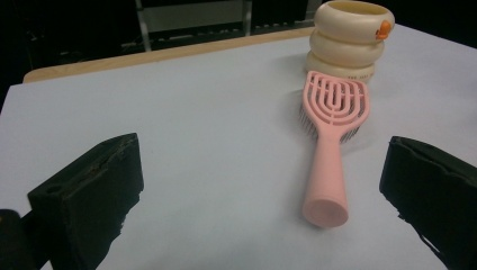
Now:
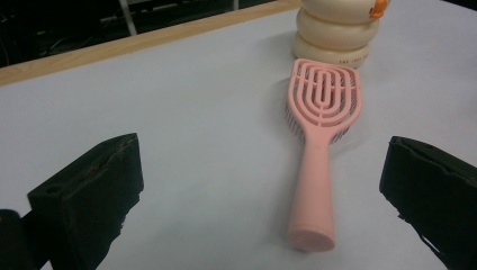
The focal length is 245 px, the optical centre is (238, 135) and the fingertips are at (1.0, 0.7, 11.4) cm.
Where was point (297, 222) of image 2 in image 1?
[314, 194]
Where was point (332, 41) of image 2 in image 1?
[342, 58]
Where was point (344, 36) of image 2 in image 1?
[353, 54]
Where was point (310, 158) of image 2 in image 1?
[324, 148]
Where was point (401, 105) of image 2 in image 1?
[404, 117]
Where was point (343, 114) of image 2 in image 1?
[352, 116]
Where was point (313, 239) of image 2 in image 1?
[328, 211]
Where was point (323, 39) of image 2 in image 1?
[334, 57]
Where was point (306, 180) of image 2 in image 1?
[321, 164]
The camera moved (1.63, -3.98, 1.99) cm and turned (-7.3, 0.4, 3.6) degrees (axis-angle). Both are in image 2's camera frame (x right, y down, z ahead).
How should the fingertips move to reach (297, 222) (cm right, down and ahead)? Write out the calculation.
Match in image 1: (314, 194)
Lens distortion: small
Without the rotation = (314, 194) rotated by (7.3, -0.4, -3.6) degrees = (313, 157)
Parallax in y = 157 - 222 = -65 px
Pixels from centre = 157 - 135 = 22 px
Depth = (focal length · move down - pixels from centre · move ahead) / parallax = (245 · (-3.98) - 22 · 1.99) / (-65) = (-975.1 - 43.78) / (-65) = -1018.88 / (-65) = 15.7 cm
Right of the camera = (x - centre x) · depth / focal length = (297 - 238) · 15.7 / 245 = 3.8 cm
Down from the camera = (y - centre y) · depth / focal length = (222 - 135) · 15.7 / 245 = 5.6 cm
From the fingertips = (right, down, depth) - fingertips = (3.8, 5.6, 15.7) - (1.0, 0.7, 11.4) = (2.8, 4.9, 4.3) cm
Between the fingers? no
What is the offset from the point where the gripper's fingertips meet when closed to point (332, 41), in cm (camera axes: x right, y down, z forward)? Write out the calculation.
Match in image 1: (342, 58)
Lens distortion: small
Without the rotation = (342, 58) rotated by (7.3, -0.4, -3.6) degrees = (339, 16)
Parallax in y = 16 - 41 = -25 px
Pixels from centre = 16 - 135 = -119 px
Depth = (focal length · move down - pixels from centre · move ahead) / parallax = (245 · (-3.98) - (-119) · 1.99) / (-25) = (-975.1 - (-236.81)) / (-25) = -738.29 / (-25) = 29.5 cm
Right of the camera = (x - centre x) · depth / focal length = (332 - 238) · 29.5 / 245 = 11.3 cm
Down from the camera = (y - centre y) · depth / focal length = (41 - 135) · 29.5 / 245 = -11.3 cm
From the fingertips = (right, down, depth) - fingertips = (11.3, -11.3, 29.5) - (1.0, 0.7, 11.4) = (10.3, -12.0, 18.1) cm
Between the fingers? no
